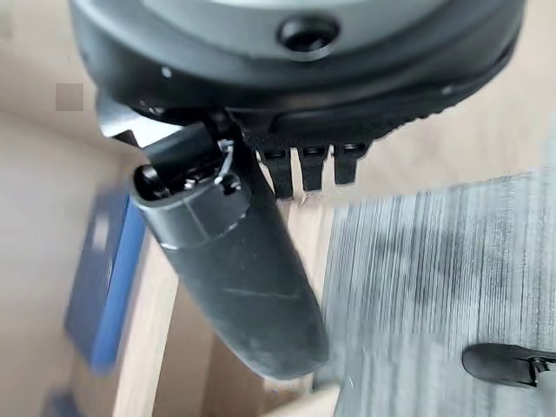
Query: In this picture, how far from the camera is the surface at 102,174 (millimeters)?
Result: 578 mm
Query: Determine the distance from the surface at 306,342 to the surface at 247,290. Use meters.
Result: 0.028 m
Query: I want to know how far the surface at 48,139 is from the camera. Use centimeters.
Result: 49.5 cm
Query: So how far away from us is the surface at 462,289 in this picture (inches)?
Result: 20.6 in
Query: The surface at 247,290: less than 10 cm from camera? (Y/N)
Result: Y
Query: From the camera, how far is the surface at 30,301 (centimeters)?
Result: 51.0 cm
